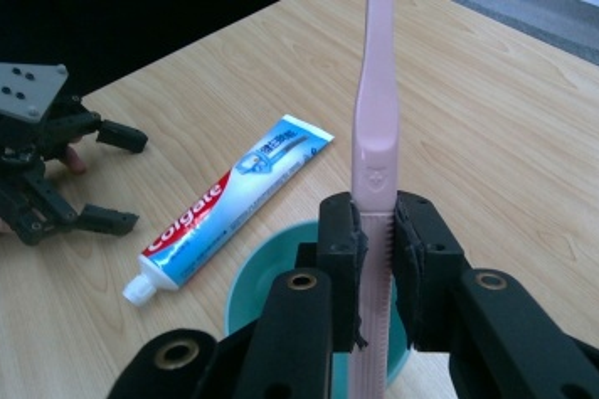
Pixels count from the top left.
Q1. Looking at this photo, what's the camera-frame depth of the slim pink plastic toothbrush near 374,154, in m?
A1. 0.094

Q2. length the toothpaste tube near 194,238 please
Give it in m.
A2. 0.210

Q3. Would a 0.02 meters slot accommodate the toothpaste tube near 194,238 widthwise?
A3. no

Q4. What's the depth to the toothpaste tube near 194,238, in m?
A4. 0.273

